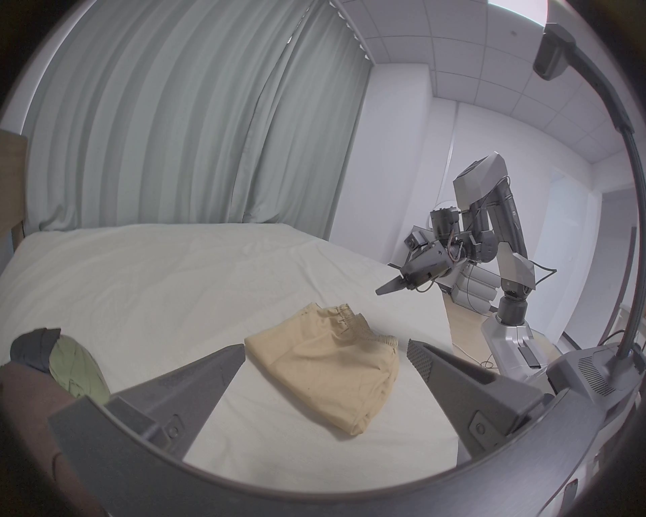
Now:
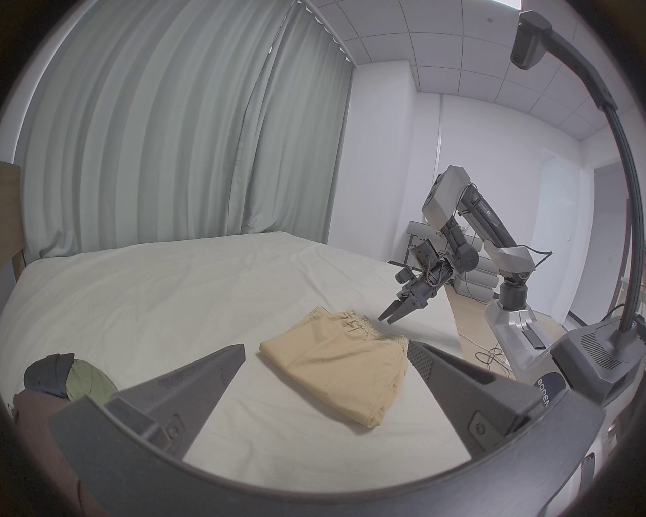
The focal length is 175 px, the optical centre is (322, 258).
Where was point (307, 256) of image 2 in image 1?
[306, 251]
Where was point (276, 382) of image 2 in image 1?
[260, 377]
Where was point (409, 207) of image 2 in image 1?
[415, 212]
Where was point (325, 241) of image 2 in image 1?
[326, 238]
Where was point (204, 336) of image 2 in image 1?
[192, 322]
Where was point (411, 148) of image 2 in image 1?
[422, 153]
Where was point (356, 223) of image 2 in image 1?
[360, 223]
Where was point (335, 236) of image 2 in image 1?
[337, 235]
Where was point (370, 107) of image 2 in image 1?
[384, 108]
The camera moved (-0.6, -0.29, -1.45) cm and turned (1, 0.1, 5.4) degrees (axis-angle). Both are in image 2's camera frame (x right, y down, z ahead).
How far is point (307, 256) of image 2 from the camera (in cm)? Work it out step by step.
In image 1: (306, 251)
Lens distortion: small
Corrected for the turn = (306, 251) rotated by (-1, -0.1, -5.4) degrees = (305, 256)
Shift in x = 305 - 307 = -2 px, too small to triangulate
Depth by eye ~ 100.6 cm
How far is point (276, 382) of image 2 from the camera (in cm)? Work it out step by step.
In image 1: (260, 377)
Lens distortion: too large to triangulate
Depth by eye ~ 25.7 cm
